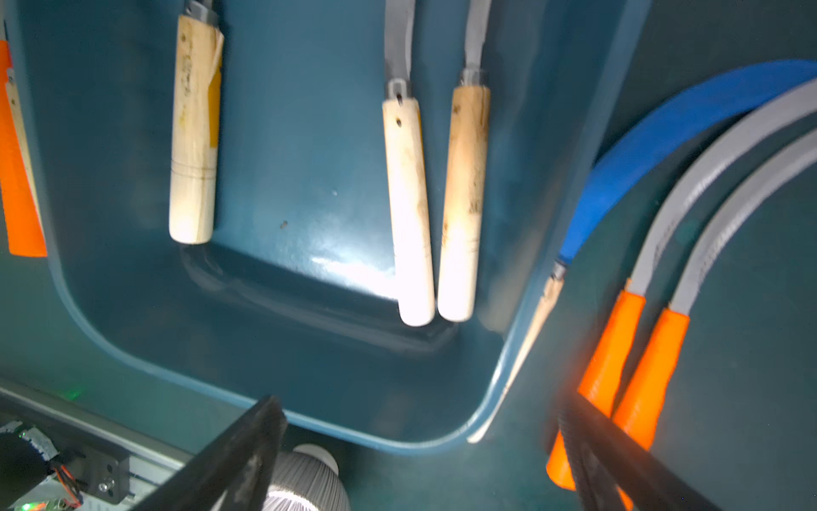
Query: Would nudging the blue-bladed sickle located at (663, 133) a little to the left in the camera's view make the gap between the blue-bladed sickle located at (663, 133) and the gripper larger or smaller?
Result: smaller
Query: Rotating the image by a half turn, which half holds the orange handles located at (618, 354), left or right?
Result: left
